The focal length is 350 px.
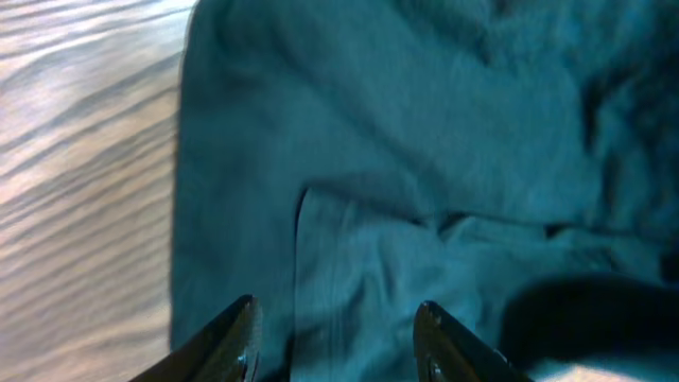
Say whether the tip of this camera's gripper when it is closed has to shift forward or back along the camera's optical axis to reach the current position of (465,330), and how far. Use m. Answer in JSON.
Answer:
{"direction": "back", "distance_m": 0.022}

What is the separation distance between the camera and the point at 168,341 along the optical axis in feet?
0.587

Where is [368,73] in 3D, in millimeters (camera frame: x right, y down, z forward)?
(13, -56, 165)

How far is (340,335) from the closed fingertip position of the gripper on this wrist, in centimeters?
12.0

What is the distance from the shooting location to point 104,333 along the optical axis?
0.553ft

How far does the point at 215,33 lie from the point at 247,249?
102 millimetres

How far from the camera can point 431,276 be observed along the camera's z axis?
0.213 meters

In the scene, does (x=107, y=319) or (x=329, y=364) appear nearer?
(x=107, y=319)

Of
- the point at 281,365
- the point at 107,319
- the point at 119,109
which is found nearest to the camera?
the point at 119,109

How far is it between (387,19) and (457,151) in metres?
0.078

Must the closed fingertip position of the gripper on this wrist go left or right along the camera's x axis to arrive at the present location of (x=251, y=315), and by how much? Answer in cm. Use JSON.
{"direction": "left", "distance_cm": 2.2}

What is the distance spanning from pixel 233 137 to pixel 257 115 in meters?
0.015

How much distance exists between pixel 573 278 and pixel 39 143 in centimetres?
29.0

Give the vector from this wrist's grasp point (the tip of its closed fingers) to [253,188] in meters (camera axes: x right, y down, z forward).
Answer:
(-0.042, -0.035, 0.074)

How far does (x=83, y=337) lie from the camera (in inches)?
6.55

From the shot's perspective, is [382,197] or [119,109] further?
[382,197]

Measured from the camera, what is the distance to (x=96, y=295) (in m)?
0.163

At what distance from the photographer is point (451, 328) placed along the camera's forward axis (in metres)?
0.073

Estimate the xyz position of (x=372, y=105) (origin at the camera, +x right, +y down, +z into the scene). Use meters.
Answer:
(0.016, -0.043, 0.170)

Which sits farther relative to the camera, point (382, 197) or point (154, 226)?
point (382, 197)

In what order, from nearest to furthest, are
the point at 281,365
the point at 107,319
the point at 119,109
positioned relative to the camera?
the point at 119,109 < the point at 107,319 < the point at 281,365

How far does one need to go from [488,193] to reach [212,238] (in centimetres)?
15.4

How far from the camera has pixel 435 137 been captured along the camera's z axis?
7.25 inches

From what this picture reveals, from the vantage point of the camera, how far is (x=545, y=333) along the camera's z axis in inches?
8.39

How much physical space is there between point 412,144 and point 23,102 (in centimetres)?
17.0

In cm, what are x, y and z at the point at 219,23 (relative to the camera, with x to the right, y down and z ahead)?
(-5.2, -7.2, 14.7)

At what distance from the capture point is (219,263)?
0.175 m
